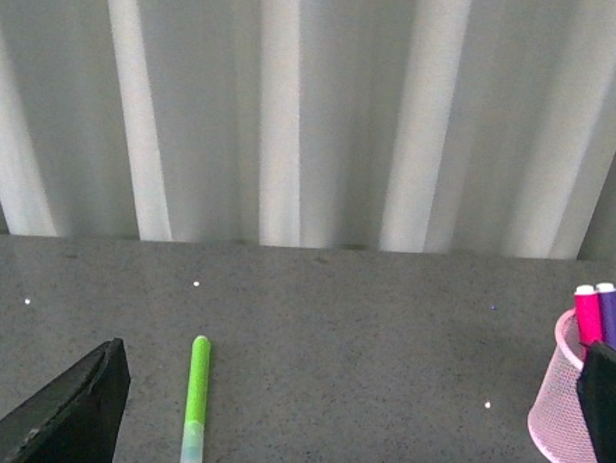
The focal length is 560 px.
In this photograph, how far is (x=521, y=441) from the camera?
1.428 feet

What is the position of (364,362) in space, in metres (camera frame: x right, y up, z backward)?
(0.050, -0.118, -0.503)

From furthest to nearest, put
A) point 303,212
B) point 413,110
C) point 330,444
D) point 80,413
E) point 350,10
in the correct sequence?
1. point 303,212
2. point 413,110
3. point 350,10
4. point 330,444
5. point 80,413

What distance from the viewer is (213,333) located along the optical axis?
1.729 feet

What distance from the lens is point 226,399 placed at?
456mm

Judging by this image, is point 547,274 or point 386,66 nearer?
point 386,66

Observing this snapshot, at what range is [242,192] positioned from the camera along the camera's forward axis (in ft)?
2.241

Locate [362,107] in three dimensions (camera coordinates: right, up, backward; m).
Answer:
(0.059, 0.134, -0.612)

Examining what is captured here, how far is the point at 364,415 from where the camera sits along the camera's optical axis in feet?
1.471

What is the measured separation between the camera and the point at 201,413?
431 millimetres

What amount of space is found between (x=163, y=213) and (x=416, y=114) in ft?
0.989

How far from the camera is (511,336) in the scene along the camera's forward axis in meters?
0.548

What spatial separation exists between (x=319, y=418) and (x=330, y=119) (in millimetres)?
306

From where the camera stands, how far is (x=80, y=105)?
62.5 cm

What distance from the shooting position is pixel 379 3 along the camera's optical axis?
55.6 centimetres

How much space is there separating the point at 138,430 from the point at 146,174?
294 mm

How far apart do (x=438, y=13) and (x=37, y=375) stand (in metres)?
0.485

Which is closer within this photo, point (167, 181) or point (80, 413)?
point (80, 413)

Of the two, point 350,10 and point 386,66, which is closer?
point 350,10

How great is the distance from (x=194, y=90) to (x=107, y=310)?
243 millimetres

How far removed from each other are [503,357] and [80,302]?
0.416 m

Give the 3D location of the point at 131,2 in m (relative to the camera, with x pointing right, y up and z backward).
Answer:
(-0.160, 0.208, -0.508)

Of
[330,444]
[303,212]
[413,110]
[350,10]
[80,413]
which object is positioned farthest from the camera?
[303,212]
